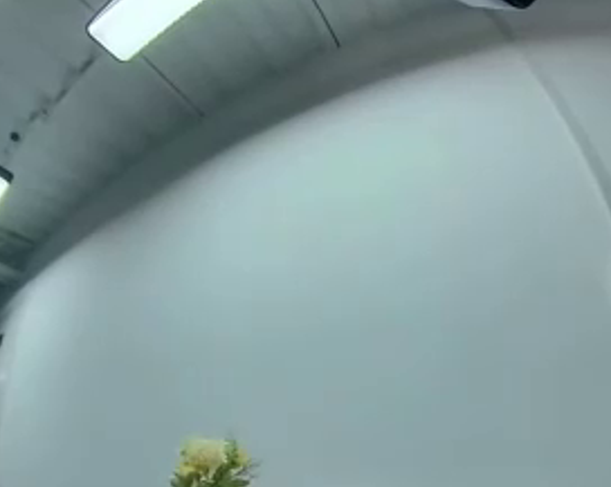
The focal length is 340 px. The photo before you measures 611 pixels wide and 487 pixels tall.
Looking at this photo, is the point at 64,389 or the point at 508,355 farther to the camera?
the point at 64,389

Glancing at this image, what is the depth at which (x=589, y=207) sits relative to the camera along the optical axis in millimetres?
598

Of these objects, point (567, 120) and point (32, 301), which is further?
point (32, 301)

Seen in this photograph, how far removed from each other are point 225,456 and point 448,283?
536 mm

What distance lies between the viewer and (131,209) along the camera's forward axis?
167.8cm

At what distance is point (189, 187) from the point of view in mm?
1433

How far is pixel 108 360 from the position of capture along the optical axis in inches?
45.71

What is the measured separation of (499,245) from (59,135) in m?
2.225

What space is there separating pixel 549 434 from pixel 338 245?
61.8cm

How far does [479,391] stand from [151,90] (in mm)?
1858

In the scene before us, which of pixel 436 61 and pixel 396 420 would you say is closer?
pixel 396 420

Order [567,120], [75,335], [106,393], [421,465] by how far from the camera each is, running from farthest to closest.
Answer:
[75,335]
[106,393]
[567,120]
[421,465]

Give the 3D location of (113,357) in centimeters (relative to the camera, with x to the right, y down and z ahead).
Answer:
(-74.2, 39.3, 115.1)

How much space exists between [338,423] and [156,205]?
1307mm

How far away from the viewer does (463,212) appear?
73.4 cm

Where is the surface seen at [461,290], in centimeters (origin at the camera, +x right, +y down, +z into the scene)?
(30.9, 8.1, 63.7)

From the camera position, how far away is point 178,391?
88.0 centimetres

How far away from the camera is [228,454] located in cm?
45.8

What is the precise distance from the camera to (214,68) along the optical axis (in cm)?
157.6

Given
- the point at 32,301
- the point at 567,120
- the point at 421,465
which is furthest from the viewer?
the point at 32,301

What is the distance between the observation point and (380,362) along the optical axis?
2.085ft

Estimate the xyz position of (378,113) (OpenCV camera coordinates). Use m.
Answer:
(0.217, -0.408, 1.070)

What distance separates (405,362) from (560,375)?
28.7 cm
